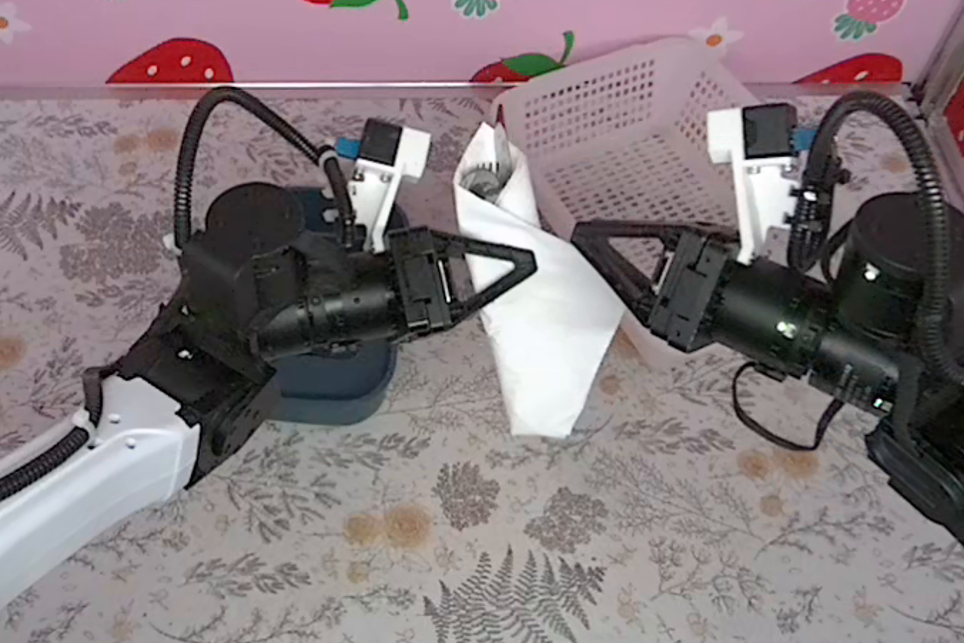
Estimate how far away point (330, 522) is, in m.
0.910
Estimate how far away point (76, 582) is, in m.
0.877
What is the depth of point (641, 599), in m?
0.864
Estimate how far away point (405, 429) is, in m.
0.968
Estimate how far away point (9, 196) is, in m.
1.146
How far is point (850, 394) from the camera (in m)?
0.561
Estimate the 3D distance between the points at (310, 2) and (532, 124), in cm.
29.0
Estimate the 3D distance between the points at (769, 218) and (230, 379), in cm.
32.8
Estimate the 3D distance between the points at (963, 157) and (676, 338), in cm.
85.6
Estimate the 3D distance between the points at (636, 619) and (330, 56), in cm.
70.5
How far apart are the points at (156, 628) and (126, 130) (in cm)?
57.1
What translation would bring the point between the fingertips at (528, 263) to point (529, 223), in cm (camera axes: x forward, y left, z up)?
-0.5, 0.0, 2.7
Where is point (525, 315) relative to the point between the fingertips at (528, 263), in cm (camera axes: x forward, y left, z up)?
-1.0, 0.3, -3.5
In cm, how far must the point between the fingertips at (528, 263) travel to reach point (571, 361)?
7.1
